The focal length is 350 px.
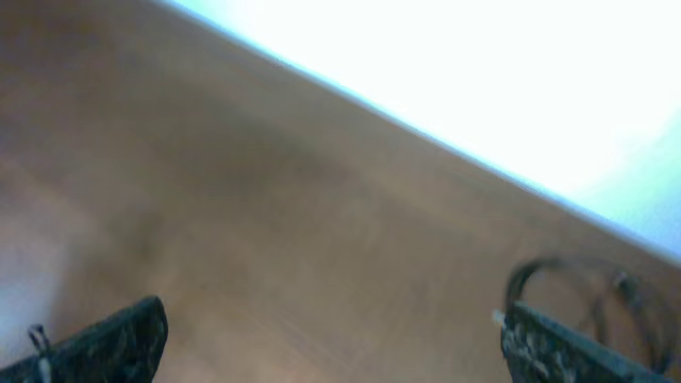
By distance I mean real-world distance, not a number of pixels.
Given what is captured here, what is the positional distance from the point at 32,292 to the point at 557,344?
1.771 feet

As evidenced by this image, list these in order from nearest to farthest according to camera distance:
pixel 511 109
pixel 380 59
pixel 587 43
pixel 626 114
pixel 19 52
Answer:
pixel 587 43, pixel 626 114, pixel 511 109, pixel 380 59, pixel 19 52

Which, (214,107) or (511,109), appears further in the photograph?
(214,107)

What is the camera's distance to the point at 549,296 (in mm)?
469

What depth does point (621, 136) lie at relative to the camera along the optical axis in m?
0.45

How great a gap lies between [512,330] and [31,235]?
1.870 feet

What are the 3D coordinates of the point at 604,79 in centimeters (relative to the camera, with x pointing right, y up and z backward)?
(32.1, 13.4, -41.0)

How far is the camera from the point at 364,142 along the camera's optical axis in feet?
1.92

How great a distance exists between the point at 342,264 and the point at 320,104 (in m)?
0.30

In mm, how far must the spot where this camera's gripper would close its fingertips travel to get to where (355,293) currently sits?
366

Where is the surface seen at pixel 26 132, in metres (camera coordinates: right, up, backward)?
(-0.482, 0.090, -0.530)

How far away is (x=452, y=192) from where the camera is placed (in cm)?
54.6

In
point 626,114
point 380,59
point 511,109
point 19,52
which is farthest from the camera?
point 19,52

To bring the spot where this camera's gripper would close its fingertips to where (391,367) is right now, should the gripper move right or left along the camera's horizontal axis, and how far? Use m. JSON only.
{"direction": "right", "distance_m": 0.063}

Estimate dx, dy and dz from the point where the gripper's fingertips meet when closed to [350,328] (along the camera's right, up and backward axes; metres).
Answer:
(0.016, -0.134, -0.328)

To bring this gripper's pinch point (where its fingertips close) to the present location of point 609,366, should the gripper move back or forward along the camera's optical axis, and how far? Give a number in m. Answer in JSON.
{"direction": "back", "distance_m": 0.034}

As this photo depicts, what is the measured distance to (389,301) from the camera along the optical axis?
1.460 feet

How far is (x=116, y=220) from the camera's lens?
46.8 cm

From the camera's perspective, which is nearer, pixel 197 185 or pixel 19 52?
pixel 197 185

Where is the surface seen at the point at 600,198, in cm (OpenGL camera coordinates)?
(40.3, -1.2, -52.4)

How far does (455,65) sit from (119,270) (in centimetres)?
53.4

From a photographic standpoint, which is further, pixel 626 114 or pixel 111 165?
pixel 111 165

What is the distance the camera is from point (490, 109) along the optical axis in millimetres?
521

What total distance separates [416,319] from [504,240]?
0.19 metres

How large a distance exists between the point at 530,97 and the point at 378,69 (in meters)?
0.24

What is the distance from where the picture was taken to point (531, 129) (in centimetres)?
50.6

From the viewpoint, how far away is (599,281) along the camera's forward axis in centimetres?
48.8
